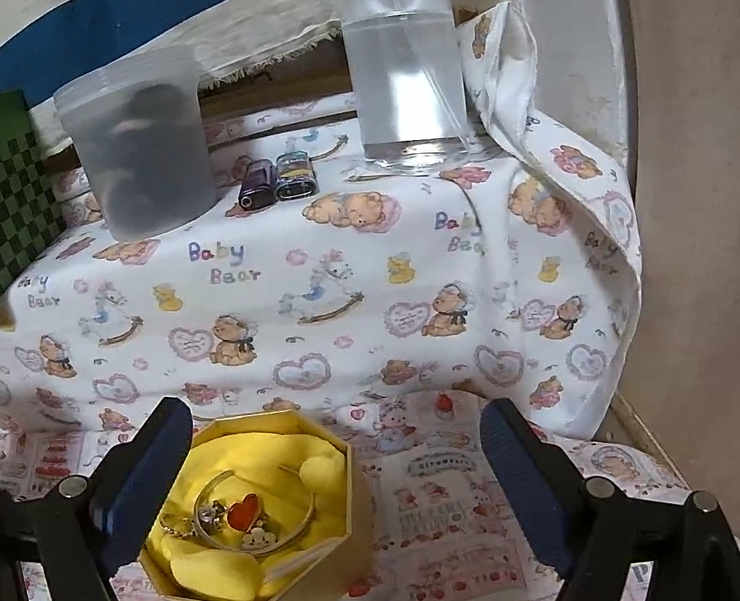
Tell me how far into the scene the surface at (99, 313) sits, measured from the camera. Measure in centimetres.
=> around 21.0 centimetres
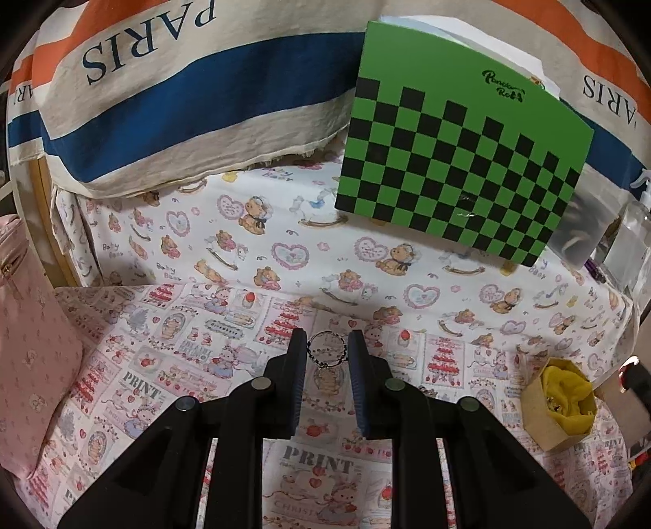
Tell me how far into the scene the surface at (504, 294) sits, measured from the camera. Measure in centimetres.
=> around 20.5 centimetres
